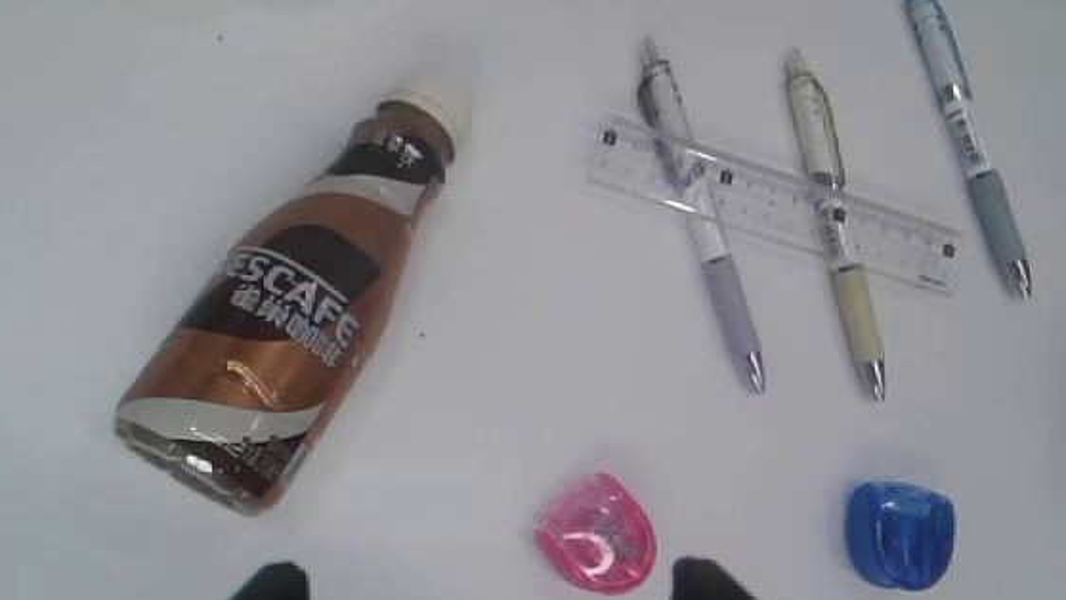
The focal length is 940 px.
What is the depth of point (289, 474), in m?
0.294
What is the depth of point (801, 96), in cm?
38.9
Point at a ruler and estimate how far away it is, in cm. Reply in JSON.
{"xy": [767, 197], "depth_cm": 38.1}
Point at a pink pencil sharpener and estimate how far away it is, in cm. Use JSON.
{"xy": [596, 535], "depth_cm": 33.9}
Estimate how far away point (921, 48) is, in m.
0.410
